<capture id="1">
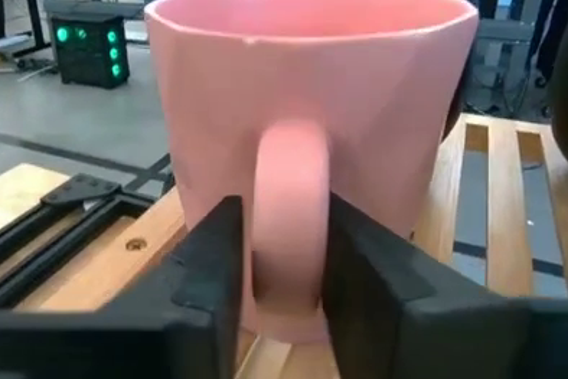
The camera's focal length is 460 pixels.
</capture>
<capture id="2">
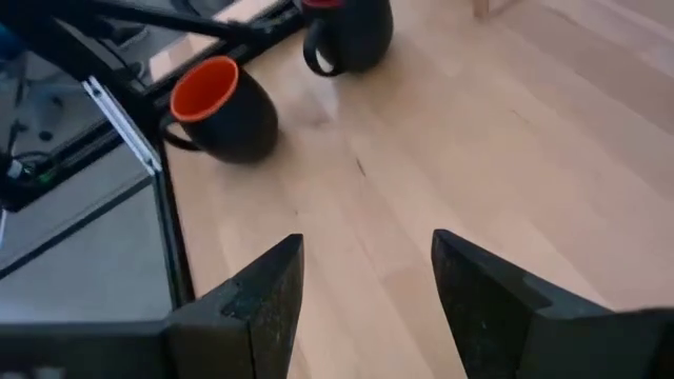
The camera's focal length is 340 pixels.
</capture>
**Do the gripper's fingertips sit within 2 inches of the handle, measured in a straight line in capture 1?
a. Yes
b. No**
a

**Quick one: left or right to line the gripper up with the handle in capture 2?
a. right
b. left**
b

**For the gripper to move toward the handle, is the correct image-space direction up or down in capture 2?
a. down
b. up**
b

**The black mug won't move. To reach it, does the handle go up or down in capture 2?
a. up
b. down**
b

